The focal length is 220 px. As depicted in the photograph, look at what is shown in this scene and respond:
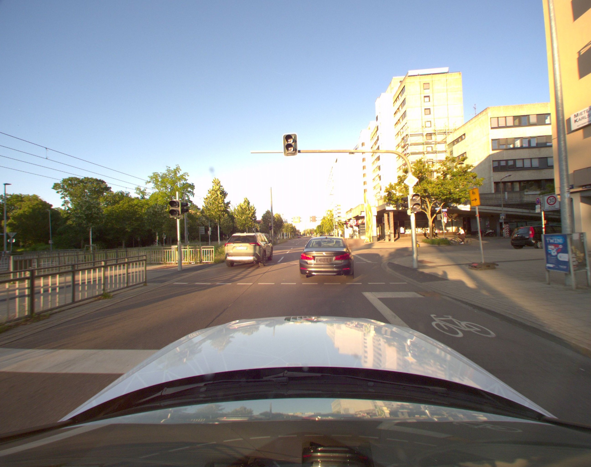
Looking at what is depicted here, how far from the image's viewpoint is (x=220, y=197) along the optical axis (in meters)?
18.8

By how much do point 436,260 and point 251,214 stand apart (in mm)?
21123

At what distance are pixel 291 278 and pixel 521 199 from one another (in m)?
43.1

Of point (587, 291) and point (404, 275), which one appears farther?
point (404, 275)

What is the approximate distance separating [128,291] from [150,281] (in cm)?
145

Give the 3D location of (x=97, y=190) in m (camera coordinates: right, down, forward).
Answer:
(-66.43, -13.62, 72.74)

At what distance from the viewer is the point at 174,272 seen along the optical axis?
957cm

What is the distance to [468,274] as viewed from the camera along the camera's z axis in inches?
284

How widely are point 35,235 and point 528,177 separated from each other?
99.4m

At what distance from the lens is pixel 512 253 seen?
11.3 m

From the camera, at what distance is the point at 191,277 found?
8.17 metres

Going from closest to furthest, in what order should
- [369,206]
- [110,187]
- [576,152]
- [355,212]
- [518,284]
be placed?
[518,284]
[576,152]
[369,206]
[355,212]
[110,187]

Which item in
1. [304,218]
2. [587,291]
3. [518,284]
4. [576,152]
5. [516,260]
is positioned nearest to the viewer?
[587,291]

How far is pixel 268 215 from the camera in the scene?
147 feet

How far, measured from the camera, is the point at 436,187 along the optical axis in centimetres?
2450

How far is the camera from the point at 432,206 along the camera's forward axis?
29205 millimetres

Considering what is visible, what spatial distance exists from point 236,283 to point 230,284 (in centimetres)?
21

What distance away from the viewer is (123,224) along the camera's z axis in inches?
1913

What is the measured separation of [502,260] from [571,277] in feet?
12.2

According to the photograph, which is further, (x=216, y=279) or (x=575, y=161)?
(x=575, y=161)

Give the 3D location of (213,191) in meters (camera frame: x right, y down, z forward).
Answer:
(-7.33, -3.46, 18.93)

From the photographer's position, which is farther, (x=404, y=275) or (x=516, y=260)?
(x=516, y=260)

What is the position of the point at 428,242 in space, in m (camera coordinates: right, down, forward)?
(14.35, 1.16, 24.54)
